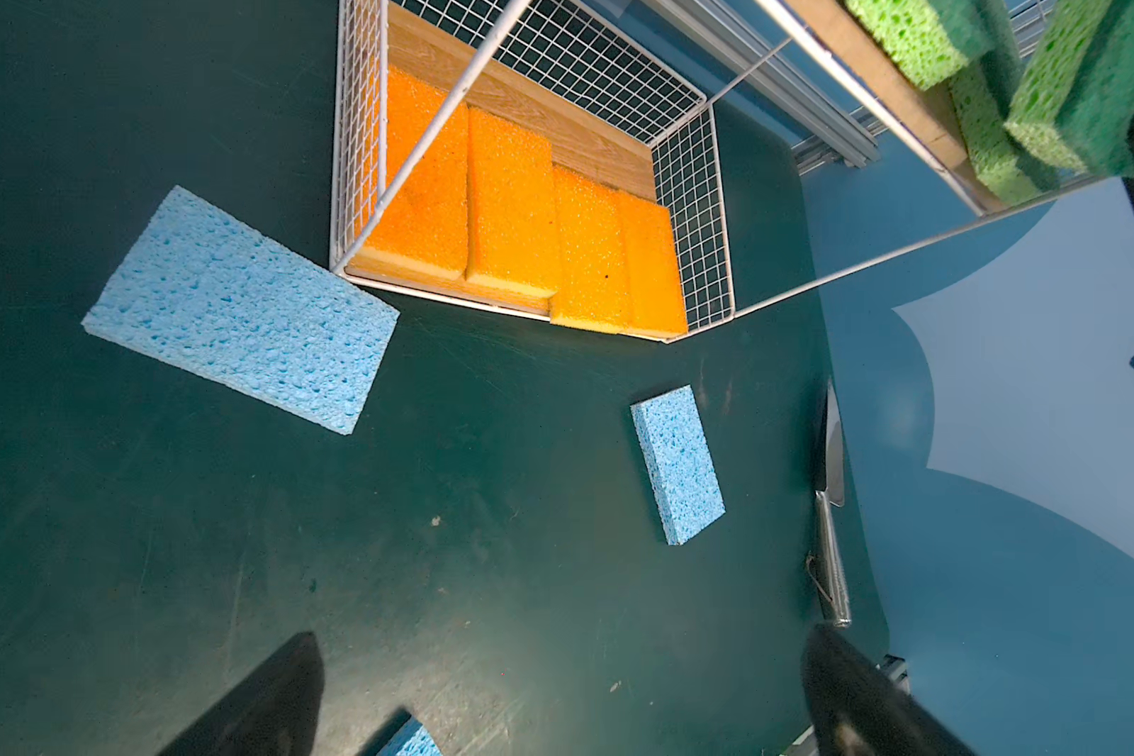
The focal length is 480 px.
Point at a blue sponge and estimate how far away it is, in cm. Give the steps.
Position in the image: (215, 302)
Edge pixels: (215, 381), (272, 240)
Apparent size = √((272 − 215)² + (381 − 240)²) = 152 px
True size ≈ 7.2 cm
Depth = focal length × true size ÷ apparent size = 480 × 7.2 ÷ 152 = 22.7 cm
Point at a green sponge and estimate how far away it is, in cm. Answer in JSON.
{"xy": [1014, 175], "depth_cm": 21.2}
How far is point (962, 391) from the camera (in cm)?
61.2
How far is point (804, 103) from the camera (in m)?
0.582
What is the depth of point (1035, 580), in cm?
56.0
